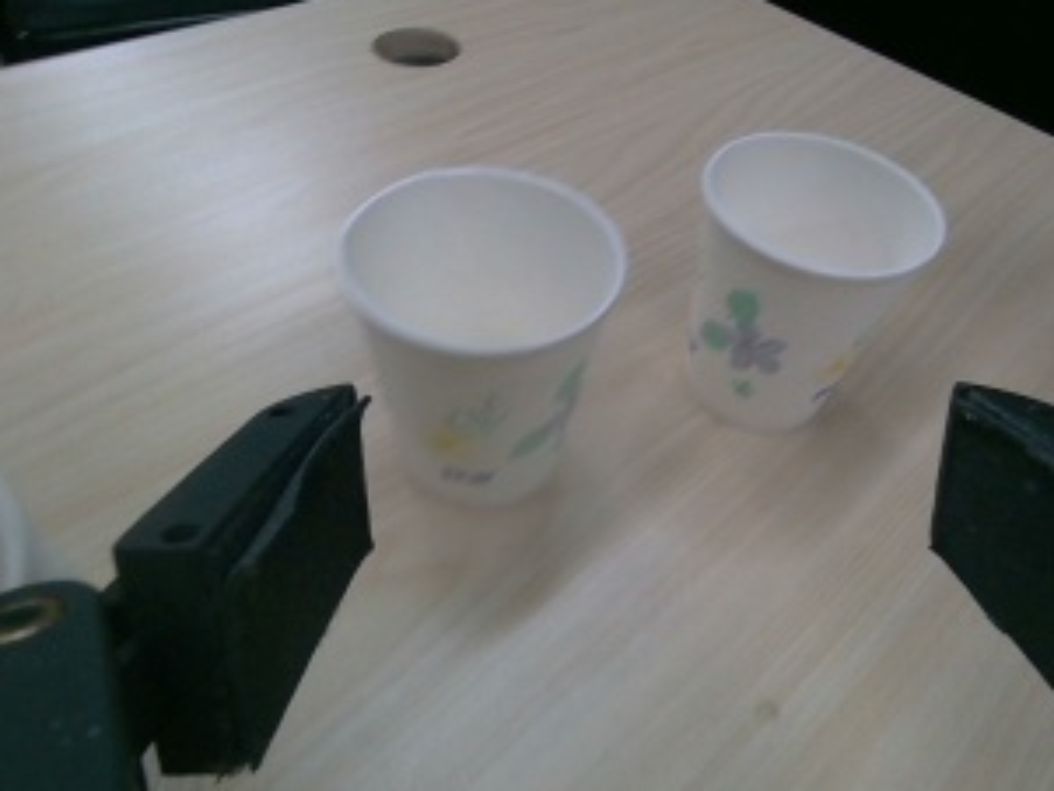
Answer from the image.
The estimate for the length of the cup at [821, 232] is 9.6 cm.
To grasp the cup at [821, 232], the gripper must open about 5.8 cm.
